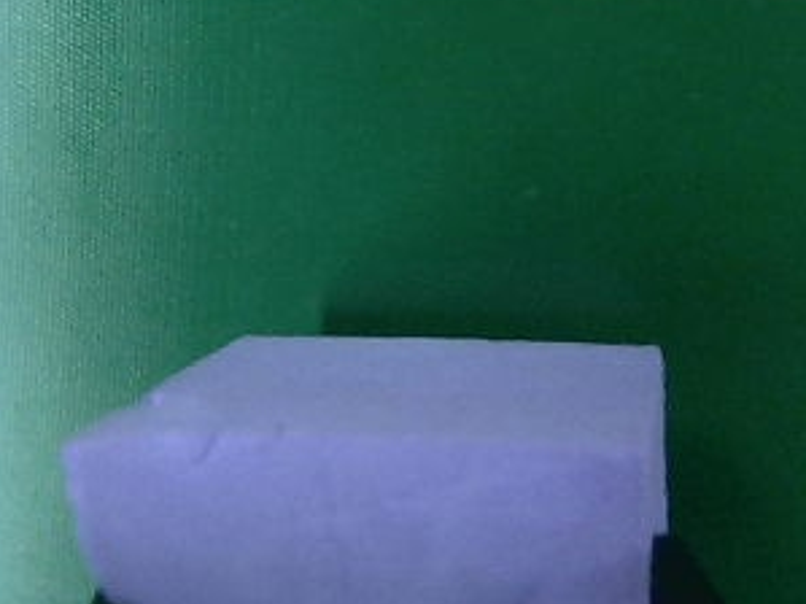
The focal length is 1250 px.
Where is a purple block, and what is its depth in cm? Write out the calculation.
Location: (381, 543)
Opposite edges: (93, 567), (648, 567)
Apparent size = 648 − 93 = 555 px
True size ≈ 6.4 cm
Distance from the camera = focal length × true size ÷ apparent size = 1250 × 6.4 ÷ 555 = 14.4 cm
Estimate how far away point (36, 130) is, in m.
0.211
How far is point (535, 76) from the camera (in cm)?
19.3
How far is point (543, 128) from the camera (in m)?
0.193
